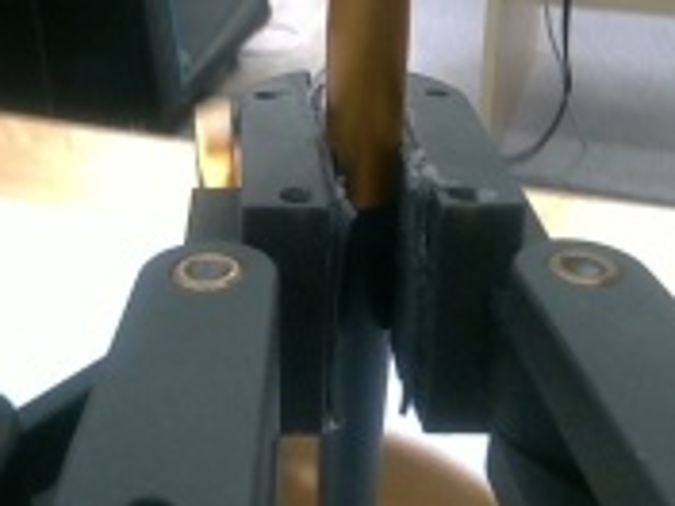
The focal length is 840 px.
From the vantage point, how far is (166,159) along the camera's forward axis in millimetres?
429

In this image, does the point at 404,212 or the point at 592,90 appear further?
the point at 592,90

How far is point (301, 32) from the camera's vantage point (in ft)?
7.293

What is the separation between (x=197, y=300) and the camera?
0.071 m

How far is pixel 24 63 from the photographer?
1.400 m

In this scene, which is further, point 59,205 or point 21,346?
point 59,205

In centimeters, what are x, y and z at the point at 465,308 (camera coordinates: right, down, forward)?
(1.3, 0.5, 8.5)

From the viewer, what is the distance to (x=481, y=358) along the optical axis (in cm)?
8.7

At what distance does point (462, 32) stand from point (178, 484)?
2266 millimetres

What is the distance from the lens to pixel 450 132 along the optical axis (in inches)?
3.83

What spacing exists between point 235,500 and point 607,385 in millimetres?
29

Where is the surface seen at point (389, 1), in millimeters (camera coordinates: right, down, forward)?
(6, -28, 91)

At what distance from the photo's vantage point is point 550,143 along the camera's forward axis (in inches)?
67.99

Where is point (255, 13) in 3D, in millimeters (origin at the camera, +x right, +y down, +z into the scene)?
(-215, -623, 2111)

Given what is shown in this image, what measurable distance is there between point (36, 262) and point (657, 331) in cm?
30.0

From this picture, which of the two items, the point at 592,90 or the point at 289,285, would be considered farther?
the point at 592,90

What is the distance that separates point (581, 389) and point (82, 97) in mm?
1537

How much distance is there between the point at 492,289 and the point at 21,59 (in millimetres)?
1471

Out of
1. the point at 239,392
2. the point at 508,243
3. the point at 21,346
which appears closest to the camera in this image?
the point at 239,392

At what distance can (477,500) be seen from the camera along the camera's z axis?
14.7cm

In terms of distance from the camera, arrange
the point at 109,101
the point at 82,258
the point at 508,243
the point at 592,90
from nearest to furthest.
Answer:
the point at 508,243 → the point at 82,258 → the point at 109,101 → the point at 592,90

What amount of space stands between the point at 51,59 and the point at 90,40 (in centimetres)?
7.9

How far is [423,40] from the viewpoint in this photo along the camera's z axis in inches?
86.56
